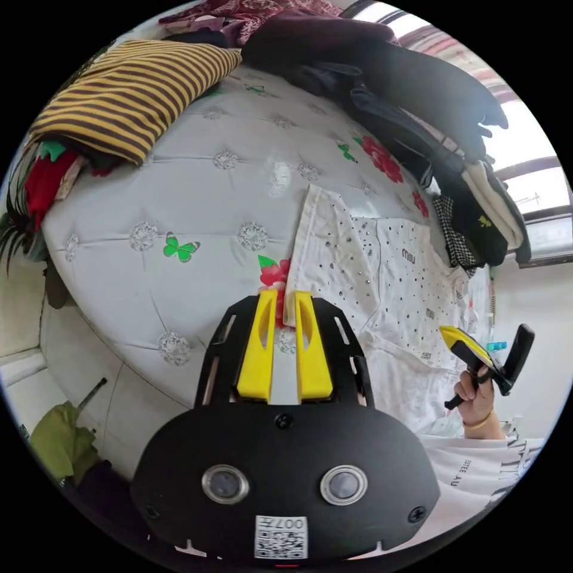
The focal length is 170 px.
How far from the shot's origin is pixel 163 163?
0.456 feet

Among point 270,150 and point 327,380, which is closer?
point 327,380

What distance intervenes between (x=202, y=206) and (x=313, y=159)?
7.26 inches

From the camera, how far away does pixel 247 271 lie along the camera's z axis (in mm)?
173

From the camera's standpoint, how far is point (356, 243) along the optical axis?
0.699 feet

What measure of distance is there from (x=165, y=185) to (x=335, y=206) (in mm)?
221

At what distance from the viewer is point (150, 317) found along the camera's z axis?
0.429ft

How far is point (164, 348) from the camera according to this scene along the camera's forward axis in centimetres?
13.4

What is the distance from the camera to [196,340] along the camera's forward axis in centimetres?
14.6

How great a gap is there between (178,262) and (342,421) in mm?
179

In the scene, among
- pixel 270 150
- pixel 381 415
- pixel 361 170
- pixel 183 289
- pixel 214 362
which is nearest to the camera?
pixel 381 415

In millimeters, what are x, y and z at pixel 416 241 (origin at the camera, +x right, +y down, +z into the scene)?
(279, -108, 291)

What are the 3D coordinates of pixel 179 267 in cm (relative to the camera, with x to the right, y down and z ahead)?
(-10.8, -2.4, 14.6)

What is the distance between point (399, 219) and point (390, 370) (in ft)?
0.935

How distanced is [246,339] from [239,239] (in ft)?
0.412

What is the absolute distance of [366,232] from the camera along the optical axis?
0.778 feet

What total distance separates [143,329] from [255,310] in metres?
0.130

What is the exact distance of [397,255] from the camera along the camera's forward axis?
26.1cm

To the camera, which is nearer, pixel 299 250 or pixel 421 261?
pixel 299 250

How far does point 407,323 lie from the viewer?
256mm

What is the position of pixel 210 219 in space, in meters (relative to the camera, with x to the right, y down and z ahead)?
(-0.084, -0.077, 0.162)

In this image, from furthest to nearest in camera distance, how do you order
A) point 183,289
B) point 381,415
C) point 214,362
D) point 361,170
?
point 361,170
point 183,289
point 214,362
point 381,415
